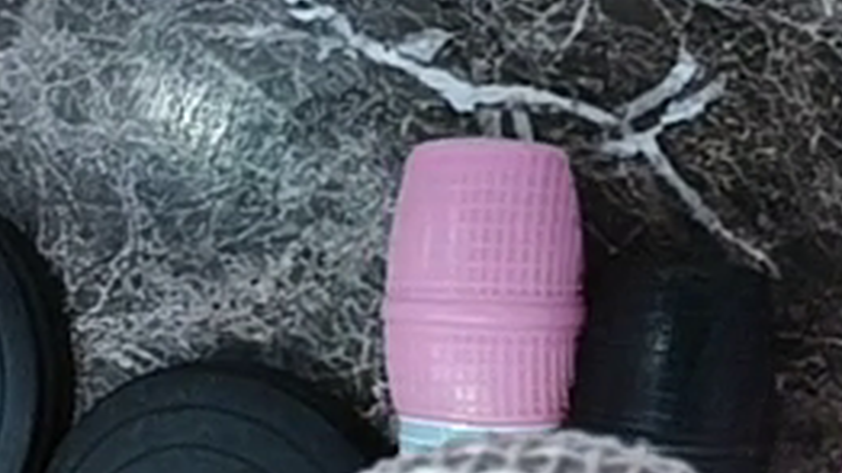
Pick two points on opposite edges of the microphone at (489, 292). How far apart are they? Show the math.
Real size: about 4.1 cm
Endpoints: (386, 296), (579, 289)
Size in pixels = sqrt((579 - 386)^2 + (296 - 289)^2) = 193 px
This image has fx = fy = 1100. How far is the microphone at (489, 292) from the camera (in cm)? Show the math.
Depth = focal length * real size / size in pixels = 1100 * 4.1 / 193 = 23.4 cm
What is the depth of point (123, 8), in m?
0.290
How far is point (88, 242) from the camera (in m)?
0.280
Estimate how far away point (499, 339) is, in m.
0.225
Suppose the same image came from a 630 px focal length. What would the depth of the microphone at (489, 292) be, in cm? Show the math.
Depth = focal length * real size / size in pixels = 630 * 4.1 / 193 = 13.4 cm
